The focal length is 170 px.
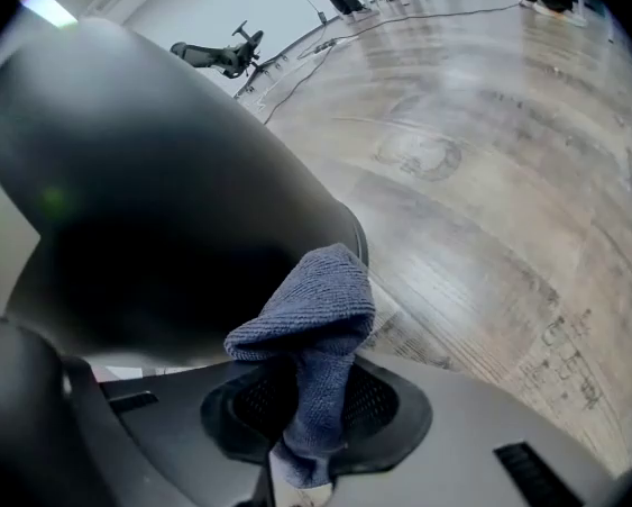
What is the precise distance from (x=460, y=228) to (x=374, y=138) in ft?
0.58

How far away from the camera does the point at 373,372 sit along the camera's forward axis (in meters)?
0.06

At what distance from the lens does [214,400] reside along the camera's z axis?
43 mm

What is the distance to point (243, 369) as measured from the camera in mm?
65

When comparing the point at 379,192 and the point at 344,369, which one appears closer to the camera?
the point at 344,369

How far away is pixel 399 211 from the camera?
170 millimetres

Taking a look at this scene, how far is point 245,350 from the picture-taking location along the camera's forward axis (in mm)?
72

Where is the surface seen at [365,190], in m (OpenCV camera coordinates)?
(0.061, -0.079, 0.203)

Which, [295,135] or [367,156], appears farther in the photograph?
[295,135]

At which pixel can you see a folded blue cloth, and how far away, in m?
(316, 315), 0.069 m

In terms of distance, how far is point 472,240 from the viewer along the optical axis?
120 mm

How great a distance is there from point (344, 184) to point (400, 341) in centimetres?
20.1

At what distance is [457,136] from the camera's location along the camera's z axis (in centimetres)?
14.7

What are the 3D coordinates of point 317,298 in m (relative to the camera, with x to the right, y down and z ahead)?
(0.000, 0.020, 0.072)

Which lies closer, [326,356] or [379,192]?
[326,356]

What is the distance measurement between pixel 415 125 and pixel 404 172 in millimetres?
89

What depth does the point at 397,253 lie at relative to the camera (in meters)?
0.16

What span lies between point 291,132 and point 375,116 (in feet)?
0.76
